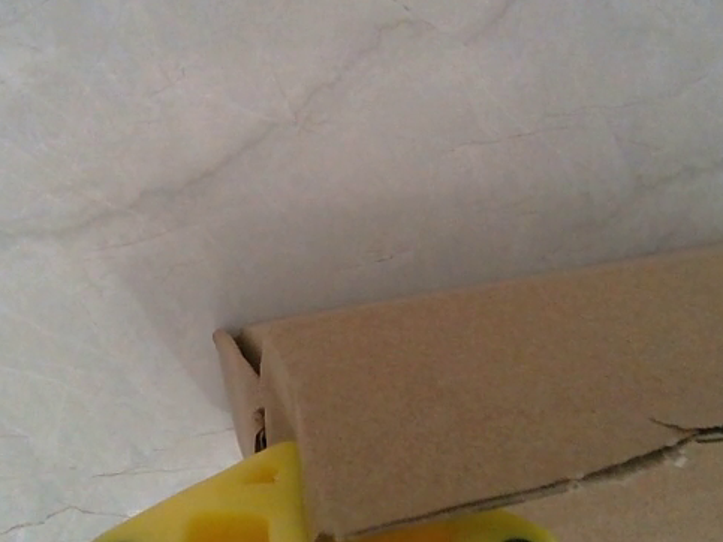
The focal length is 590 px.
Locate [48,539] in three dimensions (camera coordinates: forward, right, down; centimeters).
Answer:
(24.0, -13.3, 11.4)

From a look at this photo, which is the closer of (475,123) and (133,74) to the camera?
(133,74)

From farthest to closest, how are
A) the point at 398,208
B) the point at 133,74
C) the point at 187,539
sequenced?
the point at 398,208 > the point at 133,74 > the point at 187,539

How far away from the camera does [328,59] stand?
0.811 feet

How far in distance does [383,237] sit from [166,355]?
10.7 centimetres

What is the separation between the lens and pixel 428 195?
0.881ft

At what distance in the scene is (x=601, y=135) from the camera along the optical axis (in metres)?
0.290

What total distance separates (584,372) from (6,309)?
0.220 meters

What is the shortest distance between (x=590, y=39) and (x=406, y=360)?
0.245 metres

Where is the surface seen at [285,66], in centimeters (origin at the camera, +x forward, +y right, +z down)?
(24.2, -3.2, -8.6)

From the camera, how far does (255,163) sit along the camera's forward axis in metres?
0.244

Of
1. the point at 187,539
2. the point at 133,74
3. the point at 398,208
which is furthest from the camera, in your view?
the point at 398,208

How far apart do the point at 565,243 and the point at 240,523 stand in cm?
25.2

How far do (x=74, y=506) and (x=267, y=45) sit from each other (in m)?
0.211

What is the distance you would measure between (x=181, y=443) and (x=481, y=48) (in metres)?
0.220

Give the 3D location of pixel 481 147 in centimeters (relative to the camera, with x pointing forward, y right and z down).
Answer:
(27.3, 5.4, -5.7)

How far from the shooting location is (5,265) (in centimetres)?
22.1

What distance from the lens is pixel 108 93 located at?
224mm

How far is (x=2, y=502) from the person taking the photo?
0.764 feet

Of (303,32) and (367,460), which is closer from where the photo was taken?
(367,460)

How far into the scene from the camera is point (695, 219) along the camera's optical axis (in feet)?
1.023

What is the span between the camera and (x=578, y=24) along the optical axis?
27.9 centimetres

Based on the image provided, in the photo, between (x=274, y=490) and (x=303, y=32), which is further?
(x=303, y=32)
